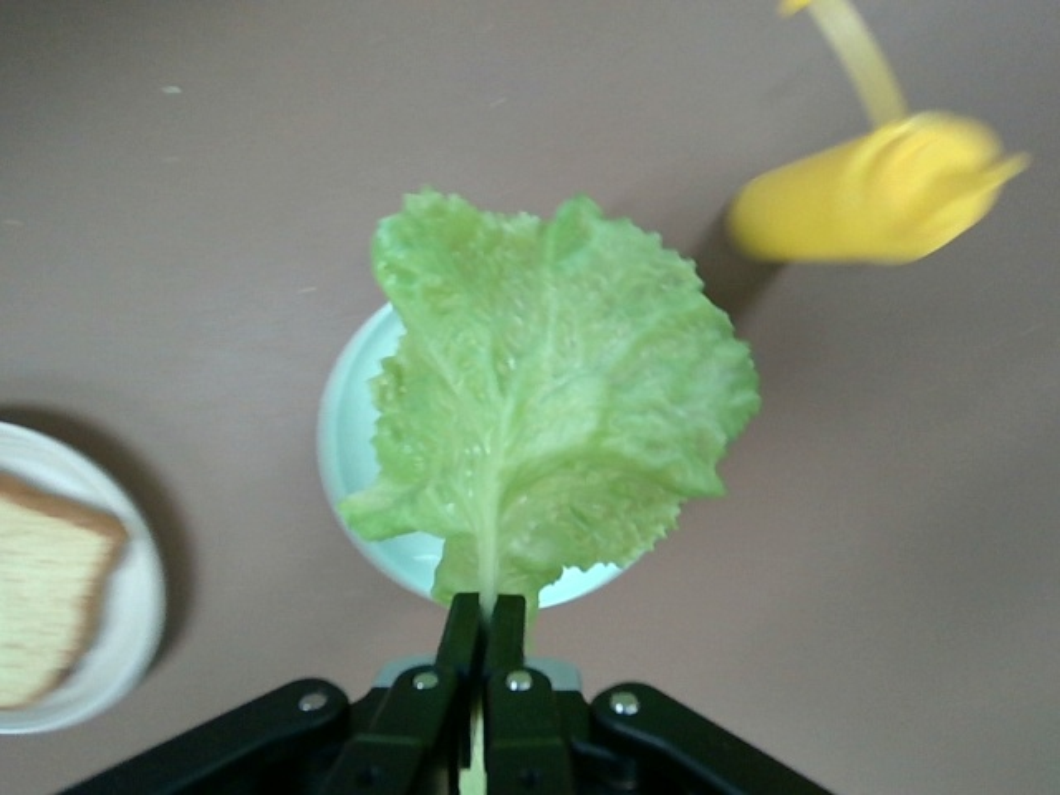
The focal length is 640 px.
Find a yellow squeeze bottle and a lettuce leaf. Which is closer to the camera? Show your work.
Yellow squeeze bottle: pixel (878, 186), depth ≈ 21.4 cm
Lettuce leaf: pixel (547, 406), depth ≈ 16.9 cm
Comparison: 16.9 < 21.4
Closer to the camera: lettuce leaf
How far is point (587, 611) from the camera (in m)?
0.405
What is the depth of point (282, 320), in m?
0.367
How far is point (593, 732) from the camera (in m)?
0.108
